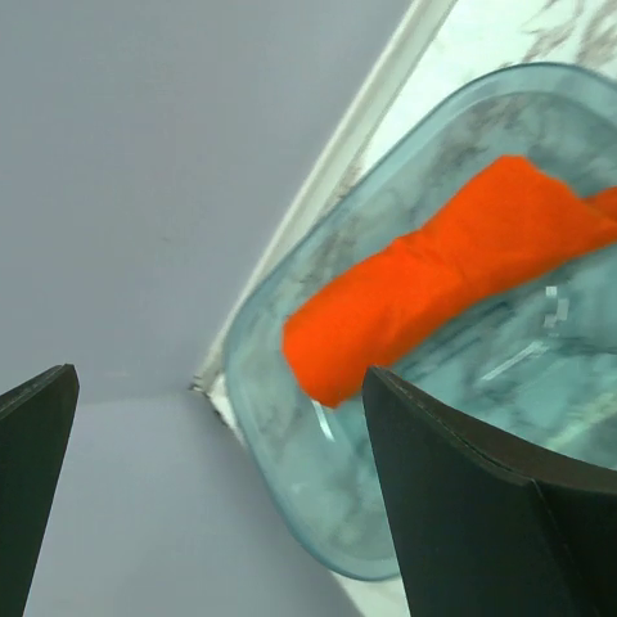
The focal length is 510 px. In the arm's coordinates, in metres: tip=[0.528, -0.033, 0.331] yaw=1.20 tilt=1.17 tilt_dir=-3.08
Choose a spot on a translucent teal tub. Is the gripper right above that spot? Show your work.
Translucent teal tub: at (548, 360)
Spot straight below the gripper: (530, 371)
Offset right in the picture ~ 0.012 m
Offset up in the picture ~ 0.007 m
Picture right, in the arm's axes = (cos(yaw), sin(yaw)) = (cos(1.20), sin(1.20)) = (0.362, 0.932)
Picture up, in the arm's axes = (-sin(yaw), cos(yaw)) = (-0.932, 0.362)
Move = offset right * picture right + offset up * picture up = 0.012 * (0.362, 0.932) + 0.007 * (-0.932, 0.362) = (-0.002, 0.014) m
Goal = tip + move = (0.528, -0.033) + (-0.002, 0.014) = (0.526, -0.019) m
Distance to move = sqrt((-0.002)**2 + 0.014**2) = 0.014 m
Lined up (within 0.02 m)? 0.014 < 0.02, so yes
